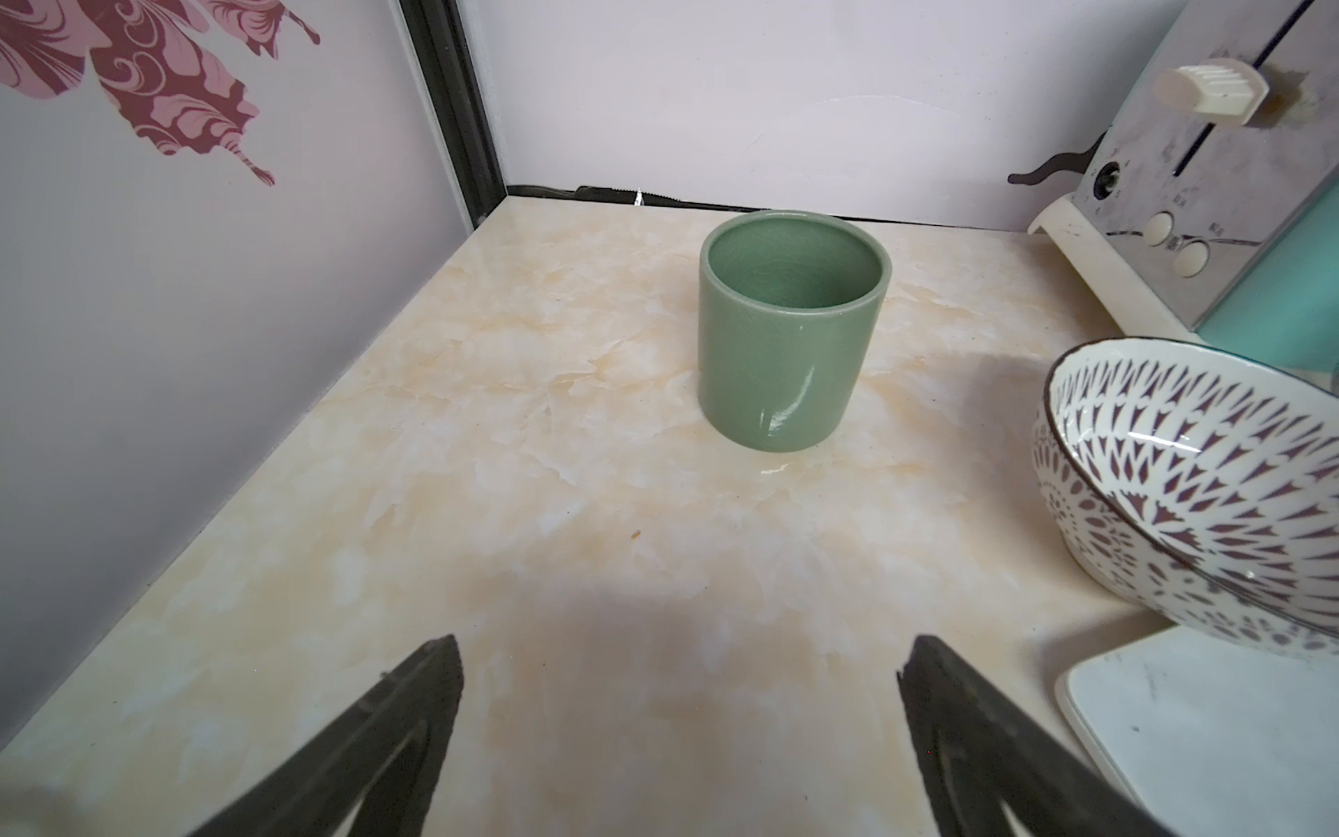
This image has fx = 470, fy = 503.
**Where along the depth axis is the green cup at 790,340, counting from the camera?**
Roughly 0.181 m.

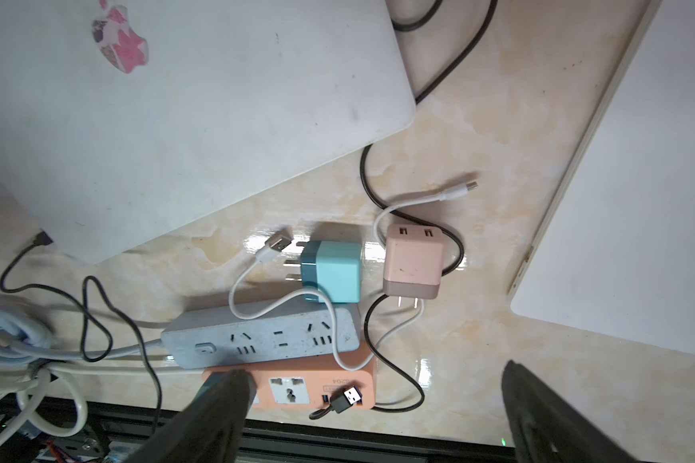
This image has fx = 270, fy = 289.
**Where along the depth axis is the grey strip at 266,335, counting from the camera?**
Roughly 0.230 m.

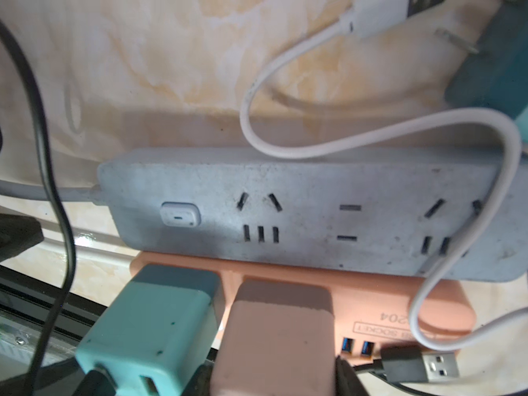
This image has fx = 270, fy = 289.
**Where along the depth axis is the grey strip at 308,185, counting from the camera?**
Roughly 0.101 m.

